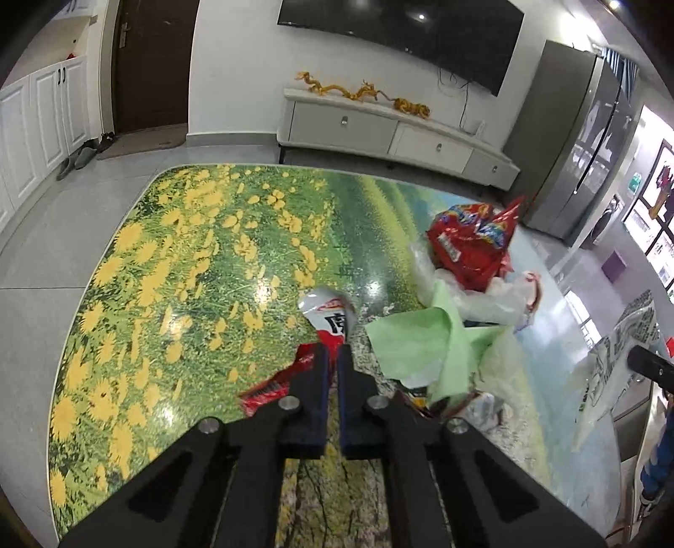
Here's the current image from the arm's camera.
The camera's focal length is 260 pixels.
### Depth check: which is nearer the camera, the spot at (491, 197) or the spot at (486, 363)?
Pretty sure it's the spot at (486, 363).

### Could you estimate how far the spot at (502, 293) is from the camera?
Close to 194 millimeters.

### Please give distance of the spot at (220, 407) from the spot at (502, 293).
Somewhere around 234 millimeters.

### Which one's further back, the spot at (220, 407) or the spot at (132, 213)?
The spot at (132, 213), it's more distant.

